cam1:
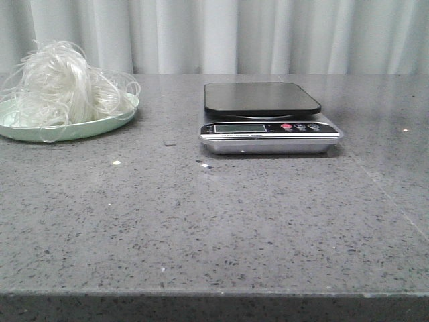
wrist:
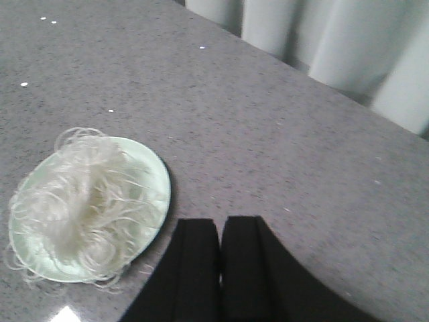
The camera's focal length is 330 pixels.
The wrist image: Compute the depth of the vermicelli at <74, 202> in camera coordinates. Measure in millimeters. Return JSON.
{"answer_mm": 324}
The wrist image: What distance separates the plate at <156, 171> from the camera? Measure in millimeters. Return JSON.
{"answer_mm": 417}
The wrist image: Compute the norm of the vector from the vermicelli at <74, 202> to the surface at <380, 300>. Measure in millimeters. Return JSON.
{"answer_mm": 323}
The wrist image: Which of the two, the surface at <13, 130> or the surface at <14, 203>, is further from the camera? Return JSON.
{"answer": "surface at <13, 130>"}
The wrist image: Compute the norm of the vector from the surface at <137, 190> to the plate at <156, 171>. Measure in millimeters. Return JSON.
{"answer_mm": 37}
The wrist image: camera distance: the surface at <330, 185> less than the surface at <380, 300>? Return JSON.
{"answer": false}
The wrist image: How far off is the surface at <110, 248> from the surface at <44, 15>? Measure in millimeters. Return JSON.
{"answer_mm": 495}
